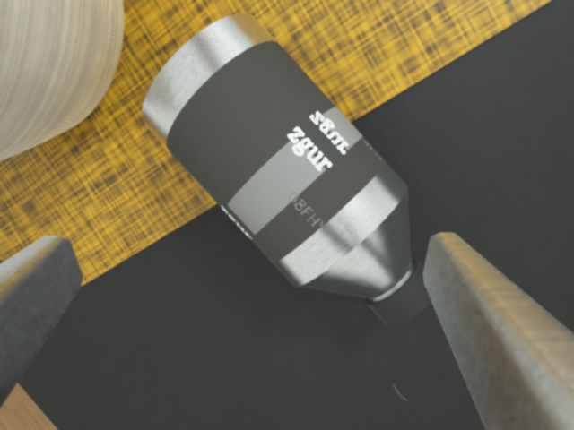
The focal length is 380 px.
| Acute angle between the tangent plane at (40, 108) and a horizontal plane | 76 deg |
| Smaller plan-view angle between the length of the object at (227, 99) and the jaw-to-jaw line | 47 deg |
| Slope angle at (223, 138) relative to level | 5 deg |
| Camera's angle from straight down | 17 deg |
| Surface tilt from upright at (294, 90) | 37 deg |
